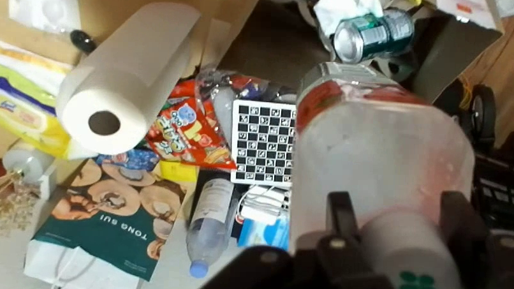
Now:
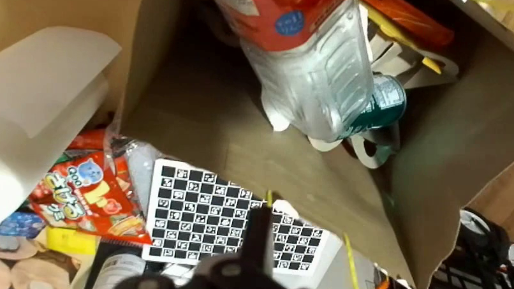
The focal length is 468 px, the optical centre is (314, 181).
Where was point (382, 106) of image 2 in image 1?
[395, 37]
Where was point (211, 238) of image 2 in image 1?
[282, 163]
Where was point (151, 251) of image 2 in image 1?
[237, 175]
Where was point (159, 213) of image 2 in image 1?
[240, 144]
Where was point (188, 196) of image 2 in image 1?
[260, 129]
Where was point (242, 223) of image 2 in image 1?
[303, 149]
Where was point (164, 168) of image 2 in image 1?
[240, 107]
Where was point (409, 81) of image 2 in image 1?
[415, 14]
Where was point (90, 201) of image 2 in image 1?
[189, 137]
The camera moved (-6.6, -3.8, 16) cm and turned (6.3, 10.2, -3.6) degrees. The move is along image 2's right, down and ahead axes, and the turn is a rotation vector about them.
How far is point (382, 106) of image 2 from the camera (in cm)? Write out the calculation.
Match in image 1: (395, 37)
Lens distortion: small
Without the rotation = (395, 37) rotated by (-6.3, -10.2, 3.6) degrees = (317, 96)
Parallax in x = 317 - 382 = -65 px
Pixels from centre = 317 - 314 = 3 px
Depth = (focal length * move right - pixels from centre * move ahead) / parallax = (468 * (-6.6) - 3 * 16) / (-65) = (-3088.8 - 48) / (-65) = -3136.8 / (-65) = 48.3 cm
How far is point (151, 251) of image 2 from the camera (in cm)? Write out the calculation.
Match in image 1: (237, 175)
Lens distortion: small
Without the rotation = (237, 175) rotated by (-6.3, -10.2, 3.6) degrees = (146, 220)
Parallax in y = 220 - 251 = -31 px
Pixels from centre = 220 - 181 = 39 px
Depth = (focal length * move down - pixels from centre * move ahead) / parallax = (468 * (-3.8) - 39 * 16) / (-31) = (-1778.4 - 624) / (-31) = -2402.4 / (-31) = 77.5 cm
